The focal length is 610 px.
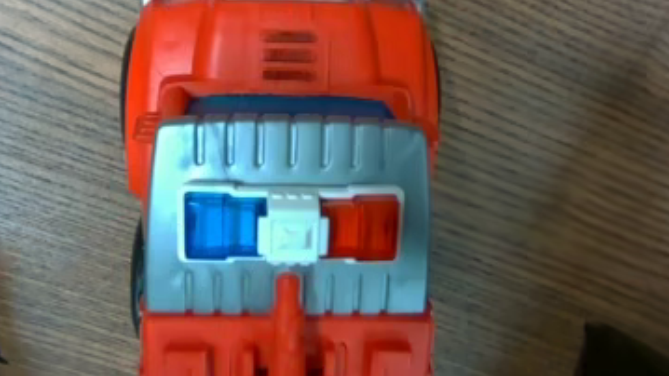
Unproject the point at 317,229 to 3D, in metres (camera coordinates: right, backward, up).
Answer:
(-0.002, -0.078, -0.005)

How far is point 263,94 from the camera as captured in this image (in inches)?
3.73

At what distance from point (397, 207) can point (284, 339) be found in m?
0.02

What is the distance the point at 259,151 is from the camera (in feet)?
0.27

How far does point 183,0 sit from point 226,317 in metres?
0.05

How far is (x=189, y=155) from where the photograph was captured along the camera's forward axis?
80 mm

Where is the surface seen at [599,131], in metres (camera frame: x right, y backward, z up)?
(0.067, -0.157, 0.015)

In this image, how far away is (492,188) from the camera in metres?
0.16

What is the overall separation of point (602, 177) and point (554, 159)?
1.5cm

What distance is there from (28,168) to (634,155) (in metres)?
0.15

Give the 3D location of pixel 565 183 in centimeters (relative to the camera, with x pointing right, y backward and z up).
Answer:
(6.0, -16.2, 0.1)

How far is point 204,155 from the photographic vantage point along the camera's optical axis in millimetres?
81

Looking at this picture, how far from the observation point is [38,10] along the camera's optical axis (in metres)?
0.13

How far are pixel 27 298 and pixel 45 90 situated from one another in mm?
57

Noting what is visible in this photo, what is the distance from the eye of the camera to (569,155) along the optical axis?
0.522ft

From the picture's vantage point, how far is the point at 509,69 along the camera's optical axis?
149 mm

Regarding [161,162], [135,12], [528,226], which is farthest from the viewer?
[528,226]

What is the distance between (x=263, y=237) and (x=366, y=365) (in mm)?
27

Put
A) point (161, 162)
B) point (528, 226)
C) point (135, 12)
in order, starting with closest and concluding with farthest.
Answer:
1. point (161, 162)
2. point (135, 12)
3. point (528, 226)

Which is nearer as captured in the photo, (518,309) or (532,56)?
(532,56)

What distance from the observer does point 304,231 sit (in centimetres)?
7.8

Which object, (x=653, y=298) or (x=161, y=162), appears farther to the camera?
(x=653, y=298)

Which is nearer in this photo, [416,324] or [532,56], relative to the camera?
[416,324]
